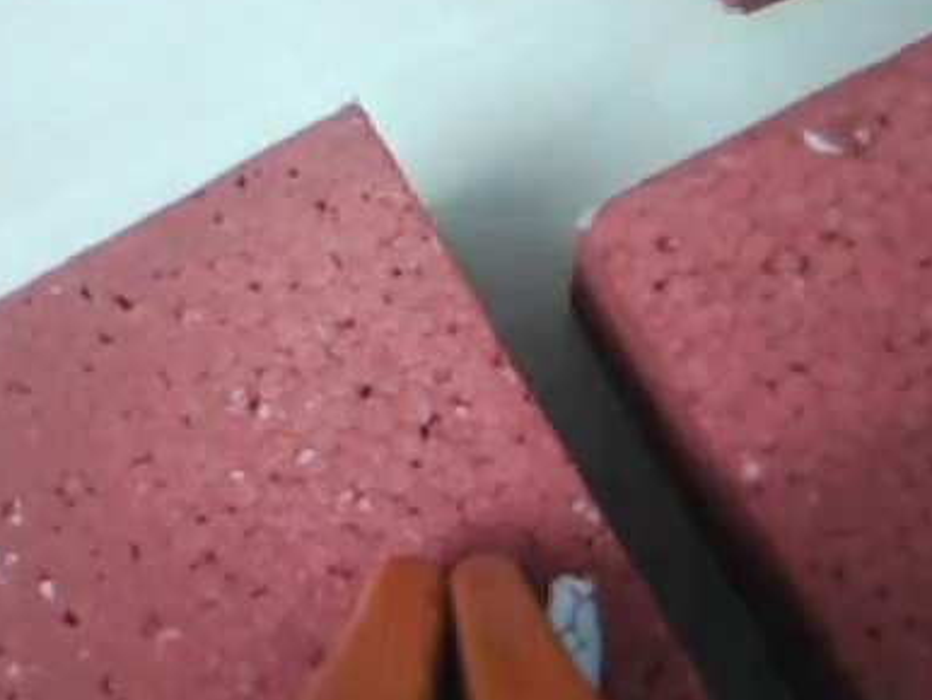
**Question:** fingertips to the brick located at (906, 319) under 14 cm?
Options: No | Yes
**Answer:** Yes

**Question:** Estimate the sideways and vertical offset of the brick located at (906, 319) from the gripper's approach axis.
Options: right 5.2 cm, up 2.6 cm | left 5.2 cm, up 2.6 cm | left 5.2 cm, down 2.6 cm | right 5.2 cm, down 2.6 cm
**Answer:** right 5.2 cm, up 2.6 cm

